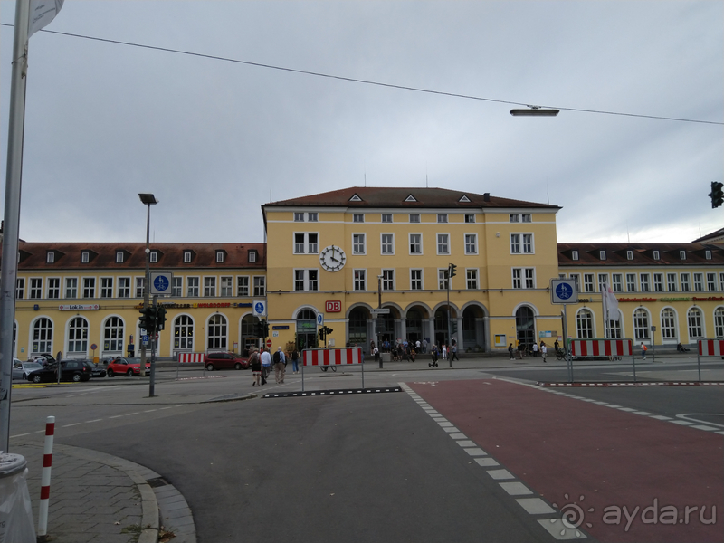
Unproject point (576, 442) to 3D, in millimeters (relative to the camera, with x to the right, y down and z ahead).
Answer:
(3469, 2765, 8305)

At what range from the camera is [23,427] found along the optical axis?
1266cm

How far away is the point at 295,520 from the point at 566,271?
195 feet

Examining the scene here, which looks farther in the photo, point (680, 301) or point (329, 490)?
point (680, 301)

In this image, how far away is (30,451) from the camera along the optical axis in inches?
358

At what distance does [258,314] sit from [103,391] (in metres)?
7.90

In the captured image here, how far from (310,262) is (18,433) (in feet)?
123

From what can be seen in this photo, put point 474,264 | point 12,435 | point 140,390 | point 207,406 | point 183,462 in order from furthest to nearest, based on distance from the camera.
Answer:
point 474,264
point 140,390
point 207,406
point 12,435
point 183,462

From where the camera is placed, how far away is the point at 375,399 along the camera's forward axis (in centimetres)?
1531

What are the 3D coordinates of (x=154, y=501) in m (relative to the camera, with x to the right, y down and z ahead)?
(-2.35, 2.61, 5.80)

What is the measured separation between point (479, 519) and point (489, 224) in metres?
48.2

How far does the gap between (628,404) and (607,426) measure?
3.49 meters

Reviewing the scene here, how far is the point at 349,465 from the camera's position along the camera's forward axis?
737 cm

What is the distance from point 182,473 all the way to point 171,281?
1286 cm

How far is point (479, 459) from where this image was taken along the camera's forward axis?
24.4 ft

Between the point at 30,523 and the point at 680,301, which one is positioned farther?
the point at 680,301

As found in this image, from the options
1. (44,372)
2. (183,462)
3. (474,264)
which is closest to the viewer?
(183,462)

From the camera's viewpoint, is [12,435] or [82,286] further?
[82,286]

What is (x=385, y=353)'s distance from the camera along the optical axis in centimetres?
4734

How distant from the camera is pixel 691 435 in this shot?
861 cm

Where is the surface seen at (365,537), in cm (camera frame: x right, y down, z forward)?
(3, 244, 470)

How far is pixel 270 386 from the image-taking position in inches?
882

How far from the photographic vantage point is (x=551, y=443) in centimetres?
822
